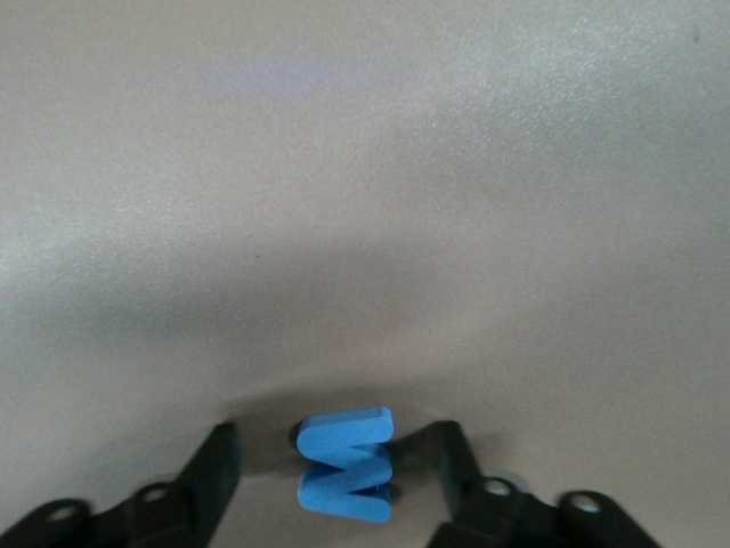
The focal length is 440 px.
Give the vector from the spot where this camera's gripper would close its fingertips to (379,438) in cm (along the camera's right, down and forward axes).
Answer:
(1.5, -0.7, -2.2)

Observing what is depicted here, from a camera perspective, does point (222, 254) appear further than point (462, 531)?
Yes

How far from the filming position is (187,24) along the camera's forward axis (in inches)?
5.03

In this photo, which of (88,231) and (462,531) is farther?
(88,231)

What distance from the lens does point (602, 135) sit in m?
0.132

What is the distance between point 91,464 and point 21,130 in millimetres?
112

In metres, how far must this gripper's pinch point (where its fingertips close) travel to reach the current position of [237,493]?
0.040

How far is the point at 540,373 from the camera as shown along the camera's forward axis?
0.479 feet

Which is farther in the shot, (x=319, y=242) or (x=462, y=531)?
(x=319, y=242)

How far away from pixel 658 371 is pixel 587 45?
10.6 cm

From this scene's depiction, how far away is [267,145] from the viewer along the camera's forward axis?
13.4 cm

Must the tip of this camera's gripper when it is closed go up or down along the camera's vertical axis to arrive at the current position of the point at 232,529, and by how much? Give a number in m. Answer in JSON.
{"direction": "down", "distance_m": 0.032}

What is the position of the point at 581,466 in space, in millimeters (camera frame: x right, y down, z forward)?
(74, 66, 152)

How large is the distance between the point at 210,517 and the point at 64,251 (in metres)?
0.095

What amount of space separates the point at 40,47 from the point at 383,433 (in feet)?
0.513

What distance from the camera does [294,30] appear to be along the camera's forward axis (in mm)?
128

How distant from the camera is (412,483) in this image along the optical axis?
0.505 ft

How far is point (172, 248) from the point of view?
0.458 ft

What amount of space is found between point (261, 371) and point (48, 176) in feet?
0.296

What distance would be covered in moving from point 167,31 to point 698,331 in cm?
19.0

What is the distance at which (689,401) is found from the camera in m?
0.147

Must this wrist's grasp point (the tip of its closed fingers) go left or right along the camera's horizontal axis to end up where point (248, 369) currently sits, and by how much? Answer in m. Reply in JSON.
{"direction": "left", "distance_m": 0.029}

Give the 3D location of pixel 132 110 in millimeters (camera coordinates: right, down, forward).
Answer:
(-71, -50, 132)

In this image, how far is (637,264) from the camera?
139 mm

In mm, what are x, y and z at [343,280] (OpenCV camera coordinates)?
(-8, 1, 141)
